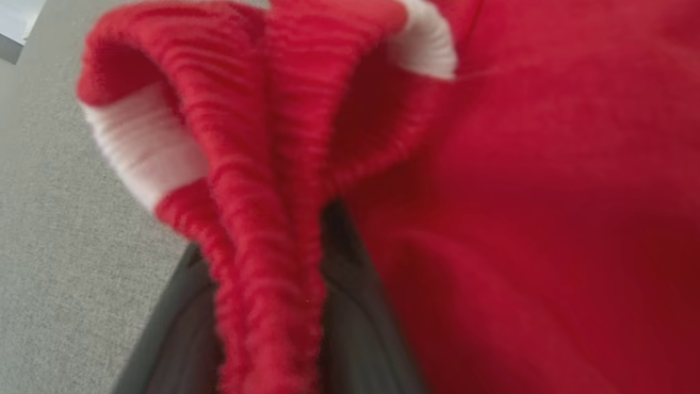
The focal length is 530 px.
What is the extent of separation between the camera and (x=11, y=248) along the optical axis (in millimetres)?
253

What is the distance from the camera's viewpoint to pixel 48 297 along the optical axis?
219 millimetres

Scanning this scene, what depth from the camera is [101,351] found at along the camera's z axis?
191 mm

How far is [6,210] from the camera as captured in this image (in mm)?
270

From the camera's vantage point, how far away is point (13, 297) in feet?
0.775

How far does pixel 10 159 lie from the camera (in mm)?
292

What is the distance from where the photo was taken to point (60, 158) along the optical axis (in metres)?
0.256

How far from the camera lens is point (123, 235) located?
0.206 metres
